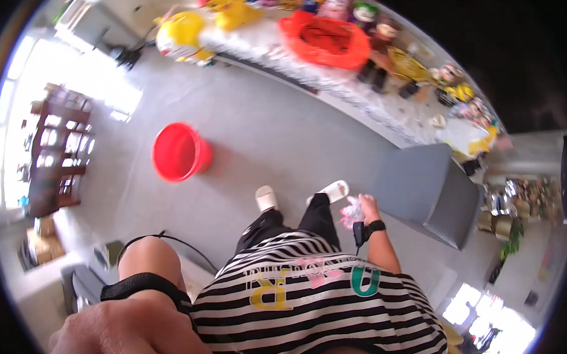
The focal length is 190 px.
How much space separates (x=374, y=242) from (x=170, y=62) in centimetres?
172.0

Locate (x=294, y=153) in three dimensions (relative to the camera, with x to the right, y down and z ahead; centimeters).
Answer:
(6.8, -14.7, 120.8)

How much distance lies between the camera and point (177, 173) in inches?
34.41

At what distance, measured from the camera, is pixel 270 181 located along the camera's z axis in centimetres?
119.9

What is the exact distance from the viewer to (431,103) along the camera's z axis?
0.792 metres

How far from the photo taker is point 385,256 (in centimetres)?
37.2

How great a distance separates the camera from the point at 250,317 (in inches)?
6.17

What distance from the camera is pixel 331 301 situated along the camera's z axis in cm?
17.3

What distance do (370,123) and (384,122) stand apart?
4.20 inches

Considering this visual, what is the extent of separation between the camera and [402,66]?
686 mm

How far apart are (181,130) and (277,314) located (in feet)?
3.215

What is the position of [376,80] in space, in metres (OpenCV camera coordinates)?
(0.444, -0.465, 0.761)

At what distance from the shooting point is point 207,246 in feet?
3.806

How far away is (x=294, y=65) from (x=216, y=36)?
1.524ft

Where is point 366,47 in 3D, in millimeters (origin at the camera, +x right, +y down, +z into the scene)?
(340, -536, 609)

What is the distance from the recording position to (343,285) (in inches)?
7.49

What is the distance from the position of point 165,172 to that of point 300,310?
0.962 m

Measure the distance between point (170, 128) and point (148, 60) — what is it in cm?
100.9
